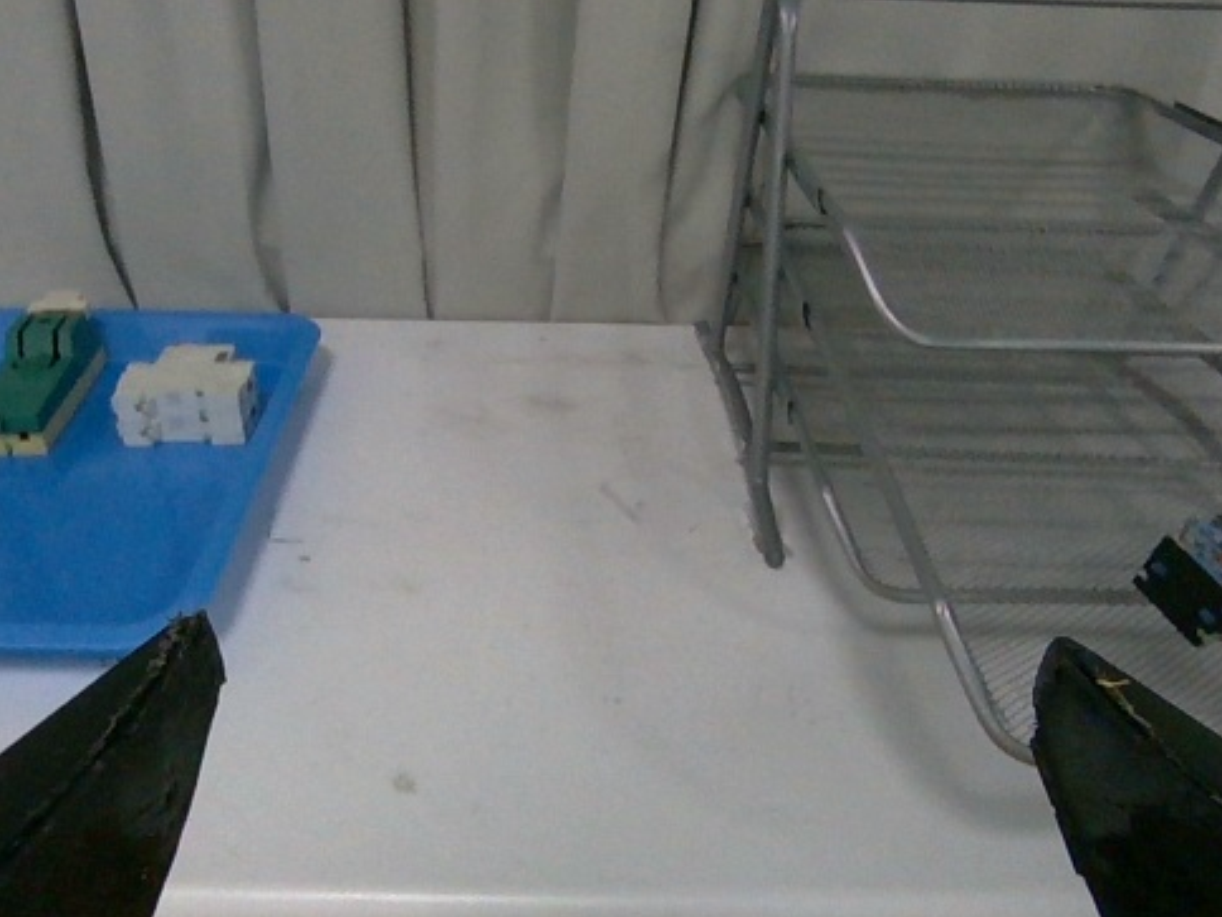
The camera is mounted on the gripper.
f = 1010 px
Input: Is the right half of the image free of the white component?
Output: Yes.
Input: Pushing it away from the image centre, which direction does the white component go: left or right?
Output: Left.
